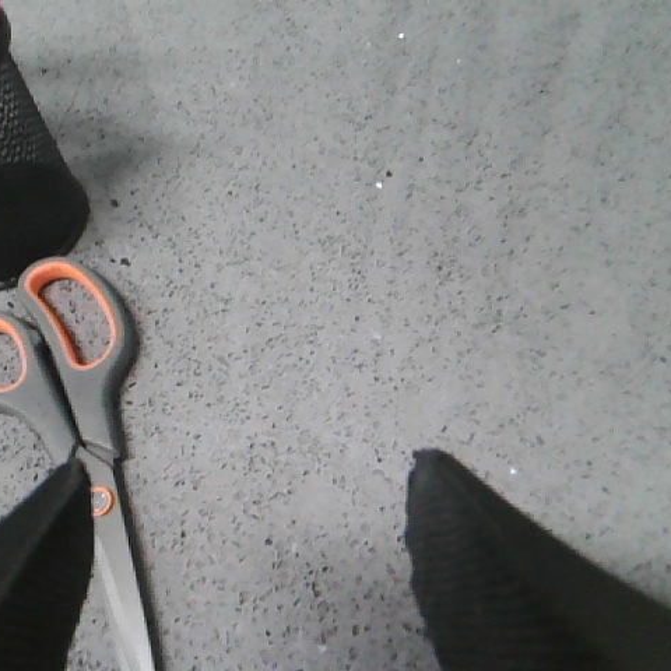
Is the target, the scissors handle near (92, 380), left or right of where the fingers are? My answer: left.
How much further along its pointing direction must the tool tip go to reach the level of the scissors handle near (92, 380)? 5.9 in from the fingertips.
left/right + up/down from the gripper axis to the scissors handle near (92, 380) Move the gripper 2.5 in to the left and 1.9 in down.
